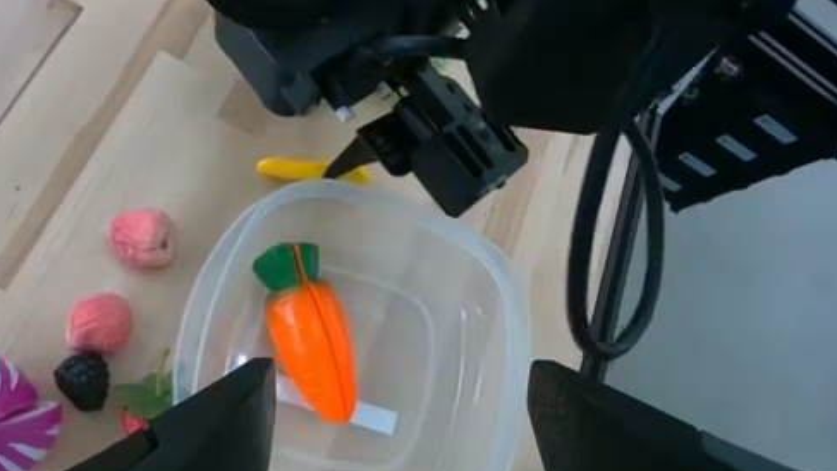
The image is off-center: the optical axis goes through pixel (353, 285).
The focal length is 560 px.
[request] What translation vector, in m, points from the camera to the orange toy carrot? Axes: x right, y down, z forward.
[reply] -0.023, 0.015, 0.267
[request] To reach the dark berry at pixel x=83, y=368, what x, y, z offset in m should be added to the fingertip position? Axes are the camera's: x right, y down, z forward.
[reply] -0.132, 0.019, 0.140
